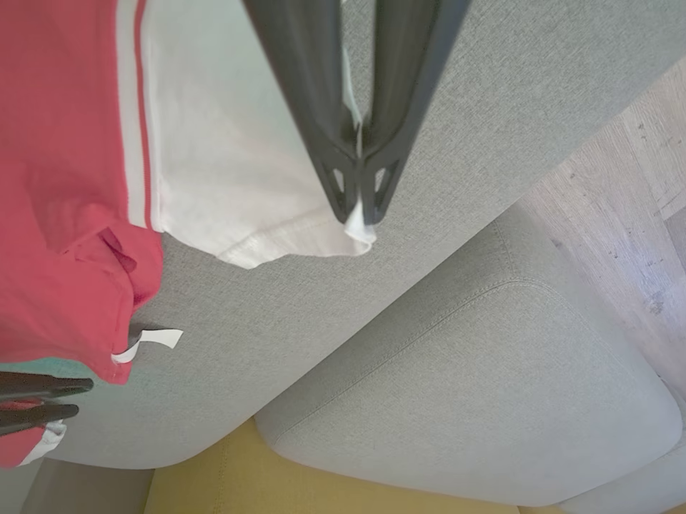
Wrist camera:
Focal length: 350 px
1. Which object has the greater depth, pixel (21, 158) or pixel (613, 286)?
pixel (613, 286)
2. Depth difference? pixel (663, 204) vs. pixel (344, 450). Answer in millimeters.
202
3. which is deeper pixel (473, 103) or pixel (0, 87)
pixel (473, 103)
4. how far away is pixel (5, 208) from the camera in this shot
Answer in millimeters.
207
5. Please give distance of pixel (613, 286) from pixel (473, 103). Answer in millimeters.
1046
